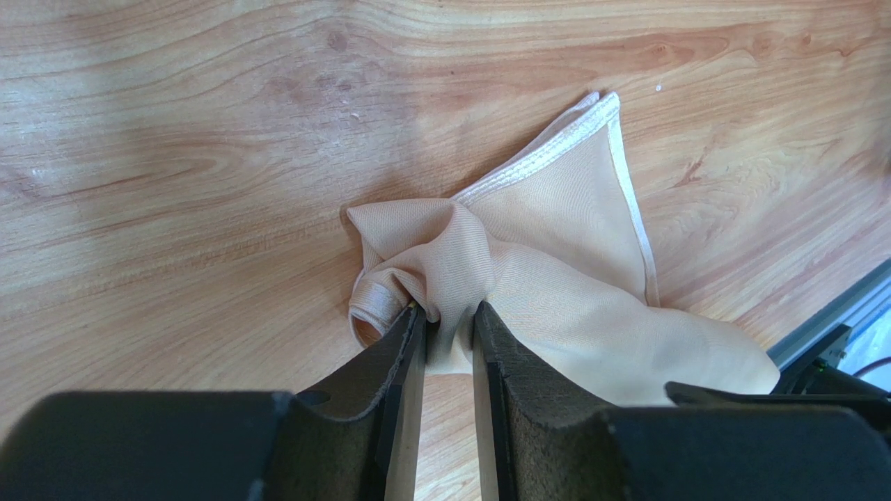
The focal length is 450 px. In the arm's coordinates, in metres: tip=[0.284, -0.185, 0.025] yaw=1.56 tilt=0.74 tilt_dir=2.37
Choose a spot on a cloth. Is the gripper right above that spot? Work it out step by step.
Cloth: at (511, 255)
Where the gripper would land: (421, 290)
Error right in the image ≈ 0.025 m
Error up in the image ≈ 0.015 m
Image right, in the arm's axes = (cos(yaw), sin(yaw)) = (cos(1.56), sin(1.56)) = (0.011, 1.000)
Image up, in the arm's axes = (-sin(yaw), cos(yaw)) = (-1.000, 0.011)
Move = error right × image right + error up × image up = 0.025 × (0.011, 1.000) + 0.015 × (-1.000, 0.011) = (-0.015, 0.025) m
Target = tip + move = (0.284, -0.185) + (-0.015, 0.025) = (0.269, -0.160) m
Distance to move = √((-0.015)² + 0.025²) = 0.029 m
Lined up (within 0.02 m)? 0.029 ≥ 0.02, so no
